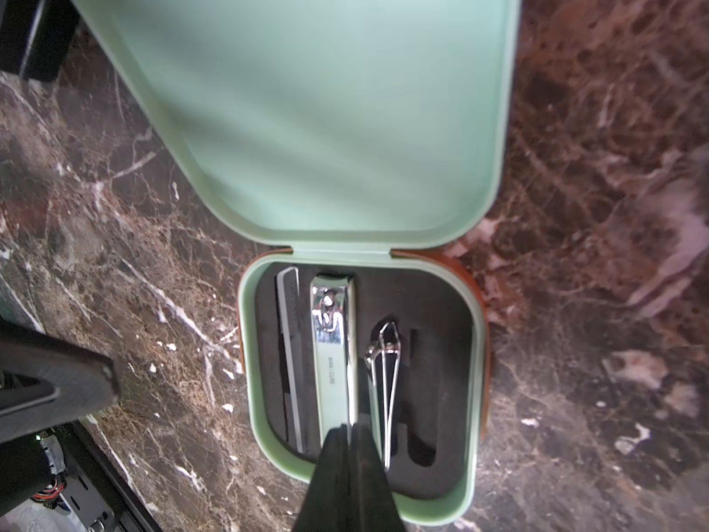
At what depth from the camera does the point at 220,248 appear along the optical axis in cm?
16.3

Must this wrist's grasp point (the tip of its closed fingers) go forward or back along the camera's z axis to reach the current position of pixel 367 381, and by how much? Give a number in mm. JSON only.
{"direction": "forward", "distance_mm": 35}

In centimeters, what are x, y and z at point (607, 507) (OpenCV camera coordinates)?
(9.7, 8.6, 11.6)

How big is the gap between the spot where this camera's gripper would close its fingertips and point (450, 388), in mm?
47

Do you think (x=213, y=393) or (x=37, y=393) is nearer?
(x=37, y=393)

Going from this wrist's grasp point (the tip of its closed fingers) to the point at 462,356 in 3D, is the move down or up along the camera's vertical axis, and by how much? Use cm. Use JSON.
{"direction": "up", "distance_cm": 2.1}

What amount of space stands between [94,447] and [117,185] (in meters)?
0.24

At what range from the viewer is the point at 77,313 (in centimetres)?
23.0

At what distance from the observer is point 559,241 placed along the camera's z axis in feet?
0.35

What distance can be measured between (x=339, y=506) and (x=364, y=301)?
0.07 m

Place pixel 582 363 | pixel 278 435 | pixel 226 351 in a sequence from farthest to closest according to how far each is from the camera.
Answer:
pixel 226 351 > pixel 278 435 > pixel 582 363

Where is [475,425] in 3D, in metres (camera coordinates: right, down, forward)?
(0.046, 0.057, 0.114)

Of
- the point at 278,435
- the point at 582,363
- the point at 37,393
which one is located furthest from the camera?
the point at 278,435

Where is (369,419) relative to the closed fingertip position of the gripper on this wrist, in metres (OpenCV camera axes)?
(0.009, 0.011, 0.037)

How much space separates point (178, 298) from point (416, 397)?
0.497 feet

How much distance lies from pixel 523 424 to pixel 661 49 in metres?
0.12

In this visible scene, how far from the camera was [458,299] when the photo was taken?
10.9 centimetres

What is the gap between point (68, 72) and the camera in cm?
18.3

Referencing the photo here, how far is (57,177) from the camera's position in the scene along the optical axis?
20.7cm

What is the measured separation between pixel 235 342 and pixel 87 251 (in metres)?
0.14

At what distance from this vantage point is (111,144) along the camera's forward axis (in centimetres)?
18.0

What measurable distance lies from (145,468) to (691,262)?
0.35 meters

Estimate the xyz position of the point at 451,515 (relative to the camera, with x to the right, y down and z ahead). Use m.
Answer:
(0.040, 0.096, 0.122)

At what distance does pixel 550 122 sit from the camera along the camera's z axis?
10.1 centimetres

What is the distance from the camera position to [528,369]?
0.383 ft

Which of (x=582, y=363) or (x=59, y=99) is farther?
(x=59, y=99)
